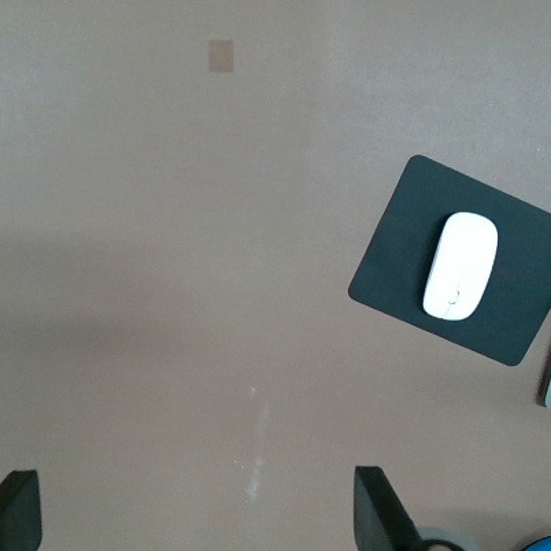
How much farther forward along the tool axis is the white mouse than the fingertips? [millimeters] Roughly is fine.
371 millimeters
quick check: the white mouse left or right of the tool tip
right
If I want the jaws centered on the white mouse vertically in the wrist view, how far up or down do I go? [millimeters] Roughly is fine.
up: 50 millimeters
